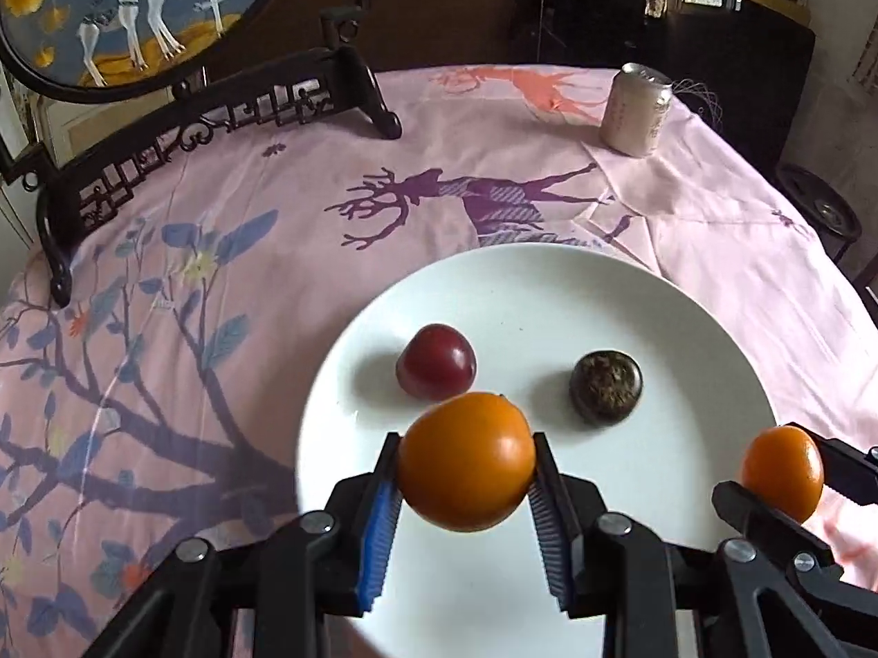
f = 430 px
Q1. With equal real widths, which would appear wider in the image: the dark brown fruit at pixel 607,384 or the smooth orange fruit at pixel 469,453?
1. the smooth orange fruit
2. the dark brown fruit
A1. 1

Q2. Is it accurate to tell a viewer of this photo that the smooth orange fruit at pixel 469,453 sits on the right side of the dark brown fruit at pixel 607,384?
1. yes
2. no
A2. 2

Q3. Which direction, right or left, should a viewer glance to move from the dark brown fruit at pixel 607,384 over to the smooth orange fruit at pixel 469,453 in this picture?
1. right
2. left
A3. 2

